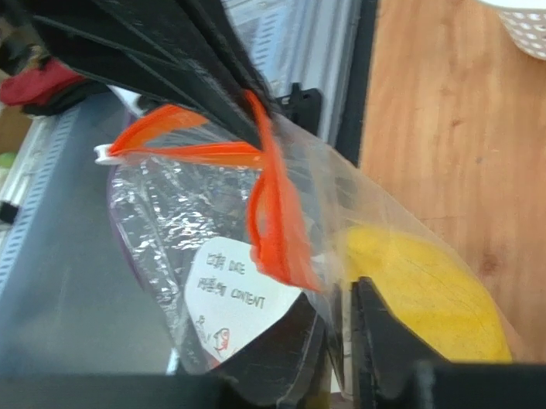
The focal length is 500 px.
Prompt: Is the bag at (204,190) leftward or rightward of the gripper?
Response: Left.

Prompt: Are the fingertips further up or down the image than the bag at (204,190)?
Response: Down.

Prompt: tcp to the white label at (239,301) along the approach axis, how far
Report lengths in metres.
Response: About 0.022 m.

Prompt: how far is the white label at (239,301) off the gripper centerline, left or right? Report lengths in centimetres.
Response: Left by 4.0 cm.

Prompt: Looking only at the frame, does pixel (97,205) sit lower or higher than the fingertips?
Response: Higher.

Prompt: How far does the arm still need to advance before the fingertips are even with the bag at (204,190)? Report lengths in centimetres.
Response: About 6.9 cm.

